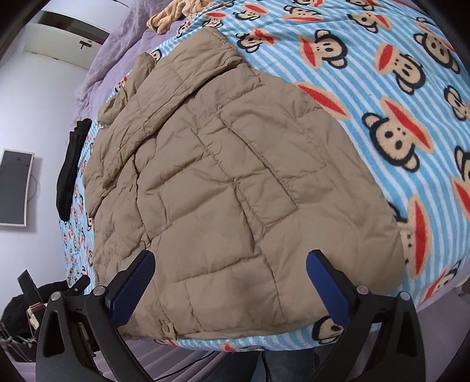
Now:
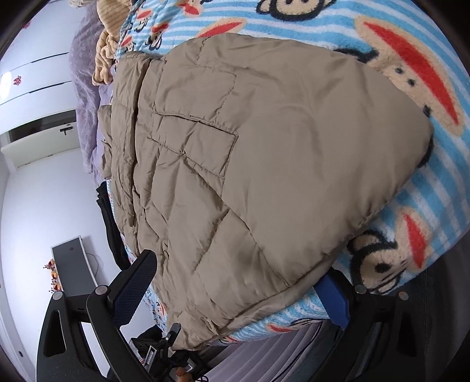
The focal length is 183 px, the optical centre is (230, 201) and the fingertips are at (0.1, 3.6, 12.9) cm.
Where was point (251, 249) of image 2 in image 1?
[269, 291]
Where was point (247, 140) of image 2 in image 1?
[305, 218]
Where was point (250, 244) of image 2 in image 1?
[270, 288]
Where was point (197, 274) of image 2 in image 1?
[183, 285]
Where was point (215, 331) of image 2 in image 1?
[172, 335]
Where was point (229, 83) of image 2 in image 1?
[316, 164]
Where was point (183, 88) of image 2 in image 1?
[267, 125]
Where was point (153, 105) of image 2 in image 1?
[219, 108]
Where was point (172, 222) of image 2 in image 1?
[180, 228]
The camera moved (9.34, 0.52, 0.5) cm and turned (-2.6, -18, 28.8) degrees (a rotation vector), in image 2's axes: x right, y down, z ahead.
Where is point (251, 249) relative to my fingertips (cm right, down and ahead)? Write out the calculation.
Match in image 1: (269, 291)
Lens distortion: too large to triangulate
Estimated depth ≈ 12.1 cm
Right of the camera = (x − centre x) × depth / focal length = (251 − 230) × 12.1 / 183 = 1.4 cm
Down from the camera = (y − centre y) × depth / focal length = (249 − 201) × 12.1 / 183 = 3.2 cm
Offset = (right, down, depth) − fingertips = (1.4, 3.2, 12.1) − (0.1, 3.6, 12.9) = (1.3, -0.4, -0.8) cm
Would the fingertips close on that exact spot? yes
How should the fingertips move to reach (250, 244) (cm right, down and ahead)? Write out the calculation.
Match in image 1: (270, 288)
Lens distortion: too large to triangulate
Estimated depth ≈ 12.2 cm
Right of the camera = (x − centre x) × depth / focal length = (250 − 230) × 12.2 / 183 = 1.3 cm
Down from the camera = (y − centre y) × depth / focal length = (244 − 201) × 12.2 / 183 = 2.9 cm
Offset = (right, down, depth) − fingertips = (1.3, 2.9, 12.2) − (0.1, 3.6, 12.9) = (1.2, -0.7, -0.7) cm
Would the fingertips close on that exact spot? yes
